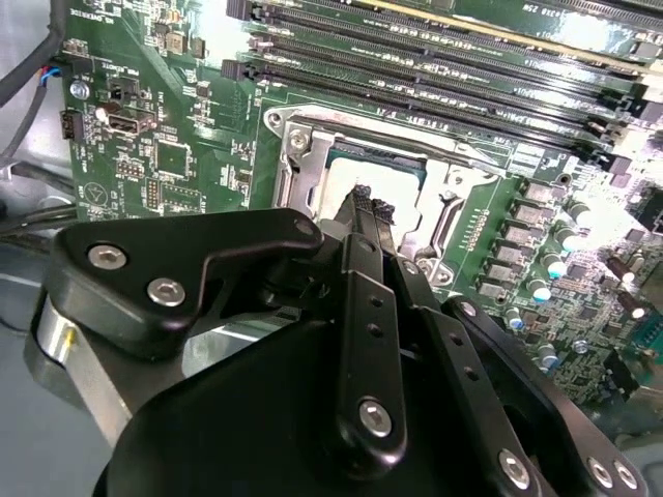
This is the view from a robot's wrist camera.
If you measured from the camera, would the spot at (596, 433) or the spot at (602, 136) be closer? Tell me briefly. the spot at (596, 433)
At what distance from the camera does the spot at (333, 205) appear in inches? Tell me briefly. 7.2 in, roughly.
Who's farther from the camera here, the spot at (522, 237) or the spot at (300, 30)? Answer in a sentence. The spot at (522, 237) is the farther one.
Looking at this photo, what's the depth of the spot at (21, 53) in inches? Tell me briefly. Approximately 7.5 in.
